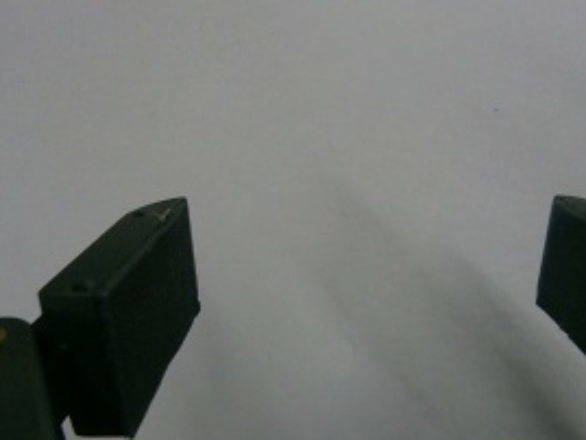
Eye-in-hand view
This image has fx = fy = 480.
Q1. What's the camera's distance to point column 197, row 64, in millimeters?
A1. 201 mm.

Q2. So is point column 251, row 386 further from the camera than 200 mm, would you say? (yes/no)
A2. No

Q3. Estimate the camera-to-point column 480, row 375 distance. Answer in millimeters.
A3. I'd estimate 116 mm.

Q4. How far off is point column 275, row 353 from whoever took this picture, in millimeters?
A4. Depth: 136 mm.

